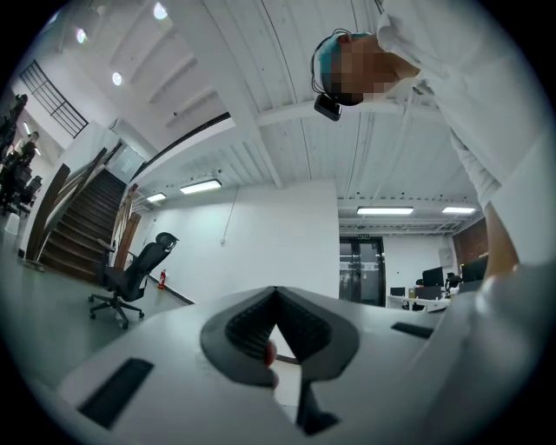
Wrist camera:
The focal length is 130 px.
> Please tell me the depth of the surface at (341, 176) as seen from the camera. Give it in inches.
about 83.3 in
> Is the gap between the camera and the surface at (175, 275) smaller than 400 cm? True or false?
true
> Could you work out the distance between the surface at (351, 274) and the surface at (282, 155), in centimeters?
about 392.1 cm
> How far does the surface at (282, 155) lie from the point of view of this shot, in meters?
about 1.916 m
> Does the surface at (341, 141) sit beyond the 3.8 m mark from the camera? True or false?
false
